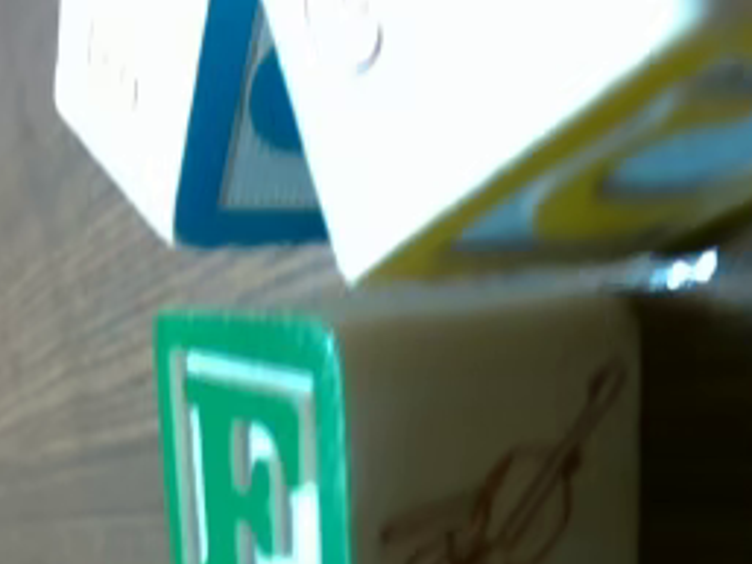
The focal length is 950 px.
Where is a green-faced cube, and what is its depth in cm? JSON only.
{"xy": [399, 431], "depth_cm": 6.6}
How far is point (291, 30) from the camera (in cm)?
6.2
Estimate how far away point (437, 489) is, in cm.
6.8
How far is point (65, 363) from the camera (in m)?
0.199
